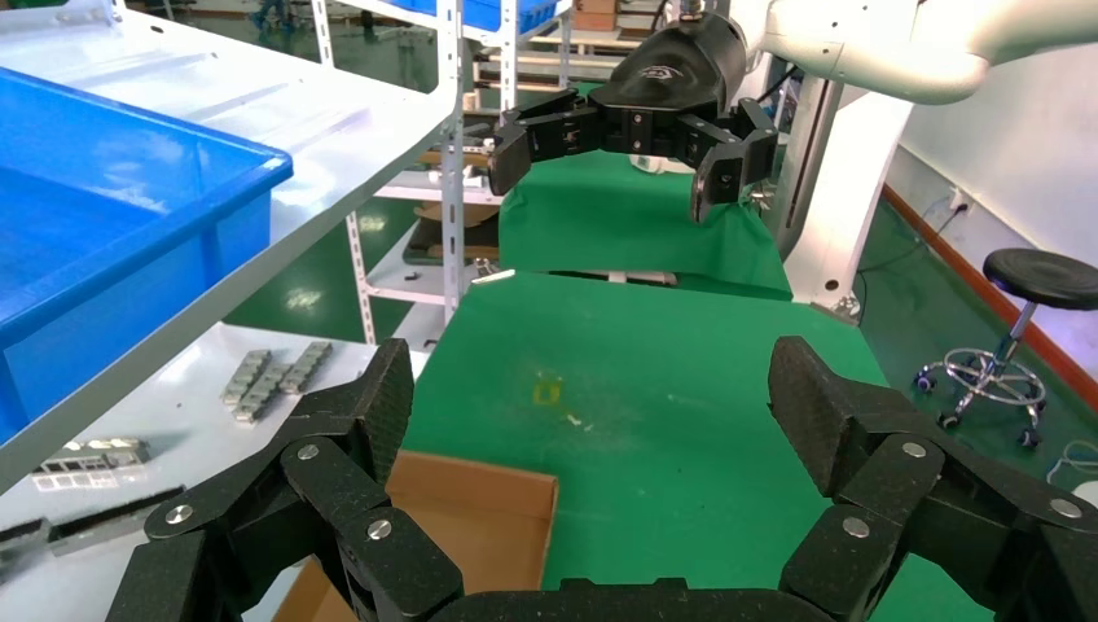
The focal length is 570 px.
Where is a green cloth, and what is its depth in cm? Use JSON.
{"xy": [596, 214], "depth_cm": 136.4}
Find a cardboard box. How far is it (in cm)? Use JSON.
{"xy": [482, 506], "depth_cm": 53.8}
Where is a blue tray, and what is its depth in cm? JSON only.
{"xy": [135, 191], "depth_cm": 40.6}
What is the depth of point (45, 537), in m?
0.602
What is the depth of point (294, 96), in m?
0.658
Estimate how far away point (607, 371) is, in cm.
72.2
